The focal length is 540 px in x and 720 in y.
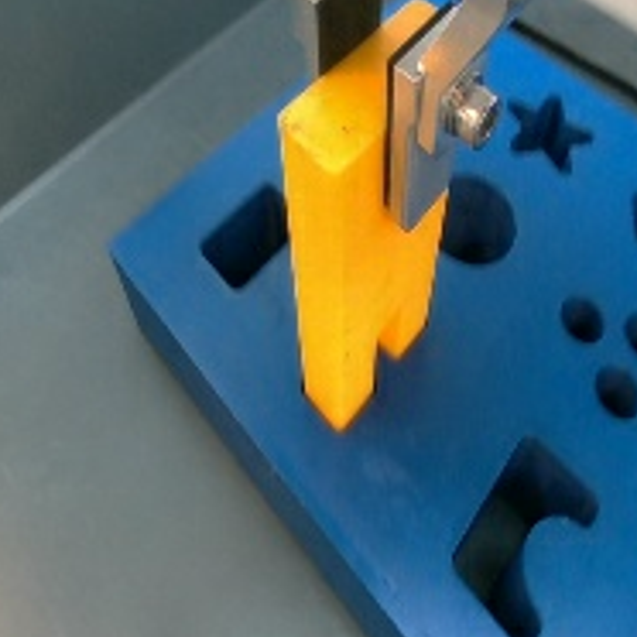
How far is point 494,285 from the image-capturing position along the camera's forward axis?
225 mm

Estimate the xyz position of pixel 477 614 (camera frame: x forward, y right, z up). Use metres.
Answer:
(0.173, 0.051, -0.071)

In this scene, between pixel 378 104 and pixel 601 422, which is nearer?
pixel 378 104

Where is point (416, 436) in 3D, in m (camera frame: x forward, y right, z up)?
(0.198, 0.036, -0.033)

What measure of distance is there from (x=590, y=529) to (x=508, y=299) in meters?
0.074

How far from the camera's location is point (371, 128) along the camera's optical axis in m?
0.125

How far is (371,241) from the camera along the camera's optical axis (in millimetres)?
149

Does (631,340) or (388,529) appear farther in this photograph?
(631,340)

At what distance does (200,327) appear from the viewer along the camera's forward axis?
0.724 ft

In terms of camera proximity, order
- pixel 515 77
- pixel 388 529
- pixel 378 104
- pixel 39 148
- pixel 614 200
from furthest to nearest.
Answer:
pixel 39 148, pixel 515 77, pixel 614 200, pixel 388 529, pixel 378 104

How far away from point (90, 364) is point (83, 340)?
0.48 inches

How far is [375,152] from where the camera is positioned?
0.127 meters

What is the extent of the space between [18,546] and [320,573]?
0.420 ft

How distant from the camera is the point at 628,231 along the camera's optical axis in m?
0.236

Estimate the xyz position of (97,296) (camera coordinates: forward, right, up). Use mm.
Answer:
(290, -117, 9)

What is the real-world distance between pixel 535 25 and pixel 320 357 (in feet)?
0.979

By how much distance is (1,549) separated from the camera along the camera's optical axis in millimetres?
237

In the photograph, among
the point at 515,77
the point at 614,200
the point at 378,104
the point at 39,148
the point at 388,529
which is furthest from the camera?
the point at 39,148

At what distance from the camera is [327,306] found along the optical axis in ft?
0.528

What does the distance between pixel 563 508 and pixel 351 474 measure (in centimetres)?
8.5

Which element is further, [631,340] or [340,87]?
[631,340]

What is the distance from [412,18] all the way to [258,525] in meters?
0.169

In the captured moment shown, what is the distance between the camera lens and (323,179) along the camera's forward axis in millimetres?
125
